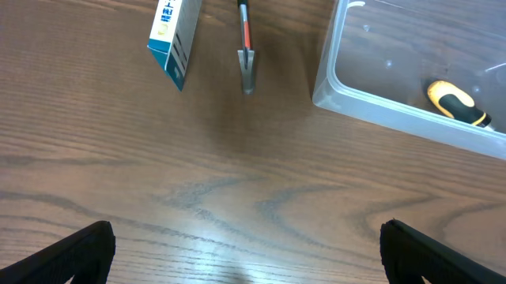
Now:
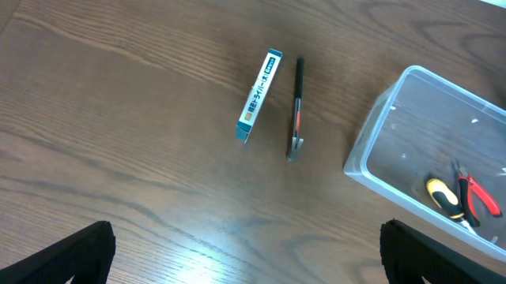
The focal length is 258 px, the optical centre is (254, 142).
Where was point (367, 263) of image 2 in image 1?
[375, 210]
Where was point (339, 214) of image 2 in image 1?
[328, 152]
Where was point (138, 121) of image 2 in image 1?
[24, 81]
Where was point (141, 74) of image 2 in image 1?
[12, 13]
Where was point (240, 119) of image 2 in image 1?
[152, 35]
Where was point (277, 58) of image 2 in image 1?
out of view
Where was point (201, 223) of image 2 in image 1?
[141, 202]
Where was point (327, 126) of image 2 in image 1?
[292, 39]
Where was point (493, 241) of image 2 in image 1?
out of view
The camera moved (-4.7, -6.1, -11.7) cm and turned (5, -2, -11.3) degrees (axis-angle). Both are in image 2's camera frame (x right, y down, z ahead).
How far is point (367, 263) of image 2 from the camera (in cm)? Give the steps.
In image 1: (375, 210)
Lens distortion: small
Without the rotation = (375, 210) rotated by (-5, 2, 11.3) degrees = (371, 261)
Parallax in x = 371 - 367 = 4 px, too small to triangulate
Depth by eye: about 41.0 cm
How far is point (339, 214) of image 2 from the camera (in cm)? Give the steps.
In image 1: (328, 152)
Lens distortion: small
Without the rotation = (328, 152) rotated by (-5, 2, 11.3) degrees = (333, 190)
Parallax in y = 190 - 214 = -24 px
Pixels from centre = 190 - 142 = 48 px
Depth = (focal length * move down - pixels from centre * move ahead) / parallax = (258 * (-6.1) - 48 * (-11.7)) / (-24) = (-1573.8 - (-561.6)) / (-24) = -1012.2 / (-24) = 42.2 cm
